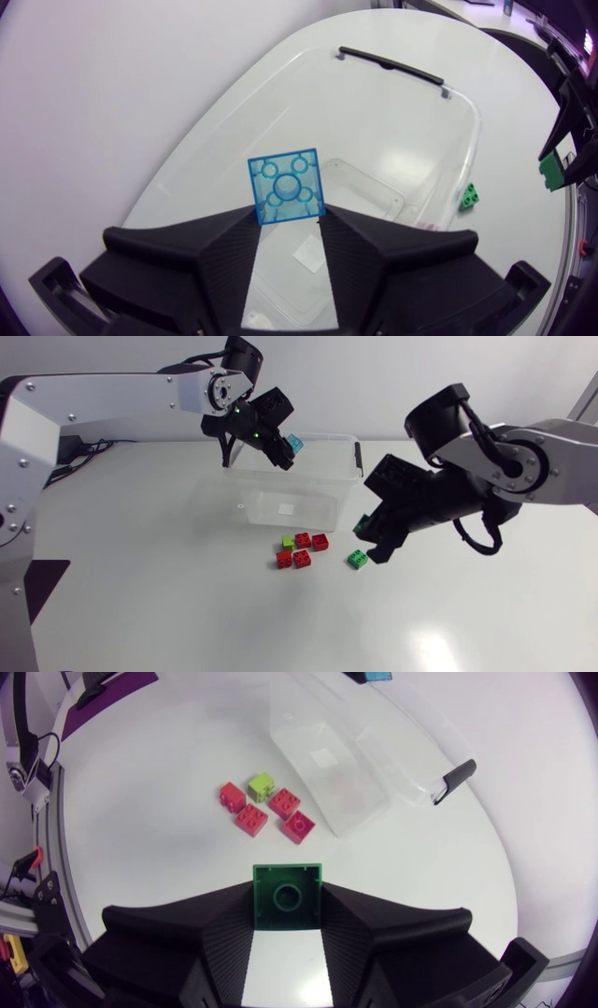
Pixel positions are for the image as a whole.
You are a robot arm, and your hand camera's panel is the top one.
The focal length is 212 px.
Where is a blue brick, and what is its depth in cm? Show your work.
Position in the image: (286, 187)
Edge pixels: (253, 193), (320, 181)
Apparent size = √((320 − 253)² + (193 − 181)²) = 68 px
True size ≈ 3.3 cm
Distance = focal length × true size ÷ apparent size = 212 × 3.3 ÷ 68 = 10.3 cm
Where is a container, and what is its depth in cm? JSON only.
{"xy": [439, 140], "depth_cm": 29.2}
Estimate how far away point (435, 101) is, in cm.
33.4
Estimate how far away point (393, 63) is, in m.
0.156
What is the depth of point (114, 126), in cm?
31.9
